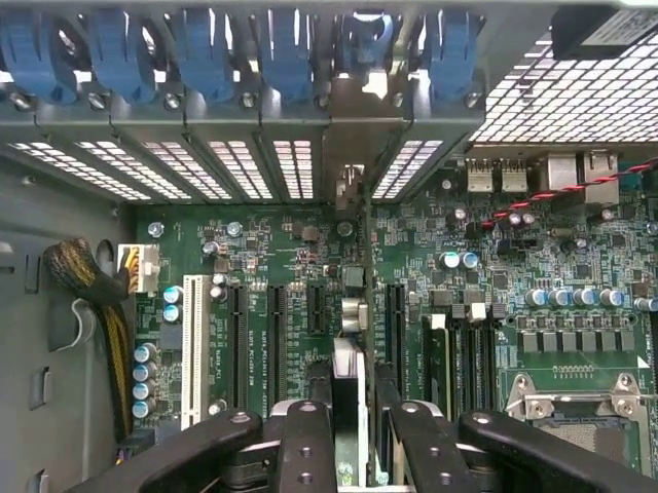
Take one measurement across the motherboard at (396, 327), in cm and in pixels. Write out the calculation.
True span ≈ 27.3 cm
Edges: (136, 325), (651, 330)
Span in the image = √((651 - 136)² + (330 - 325)²) = 515 px
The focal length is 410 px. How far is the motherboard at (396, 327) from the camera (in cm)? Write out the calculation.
Depth = focal length × true span / span in the image = 410 × 27.3 / 515 = 21.7 cm
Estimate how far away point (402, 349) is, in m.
0.21
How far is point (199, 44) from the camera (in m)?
0.09
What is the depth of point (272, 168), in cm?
15.3
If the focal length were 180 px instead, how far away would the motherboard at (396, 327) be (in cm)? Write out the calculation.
Depth = focal length × true span / span in the image = 180 × 27.3 / 515 = 9.5 cm
